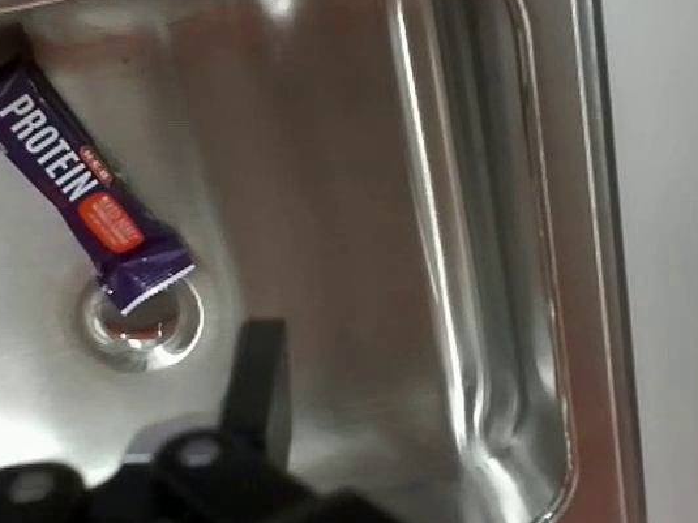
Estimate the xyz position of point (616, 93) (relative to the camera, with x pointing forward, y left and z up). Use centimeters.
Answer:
(40.5, -11.5, 7.2)

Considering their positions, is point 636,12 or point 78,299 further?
point 78,299

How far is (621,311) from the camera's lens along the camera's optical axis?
0.431 meters

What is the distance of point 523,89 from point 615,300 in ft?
0.346

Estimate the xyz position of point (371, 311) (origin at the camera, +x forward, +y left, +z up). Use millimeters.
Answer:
(542, -13, -28)

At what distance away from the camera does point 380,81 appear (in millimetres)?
495

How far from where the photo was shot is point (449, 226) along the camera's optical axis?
511 mm

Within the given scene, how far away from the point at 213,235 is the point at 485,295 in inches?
5.98

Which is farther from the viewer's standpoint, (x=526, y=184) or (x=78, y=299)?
(x=78, y=299)

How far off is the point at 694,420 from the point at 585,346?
0.268 feet

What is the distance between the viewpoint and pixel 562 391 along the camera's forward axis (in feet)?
1.479

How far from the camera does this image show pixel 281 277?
53.1cm

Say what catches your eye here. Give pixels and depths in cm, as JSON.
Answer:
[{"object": "drain", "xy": [142, 347], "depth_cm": 53.9}, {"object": "bar", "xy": [73, 181], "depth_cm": 48.4}, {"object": "sink", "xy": [579, 178], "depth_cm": 40.8}]

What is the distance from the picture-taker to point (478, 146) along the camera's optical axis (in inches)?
18.75

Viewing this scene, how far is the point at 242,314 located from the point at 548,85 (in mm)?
227

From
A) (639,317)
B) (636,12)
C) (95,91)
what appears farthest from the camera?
(95,91)

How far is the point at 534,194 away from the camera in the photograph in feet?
1.374

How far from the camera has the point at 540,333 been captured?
0.458m
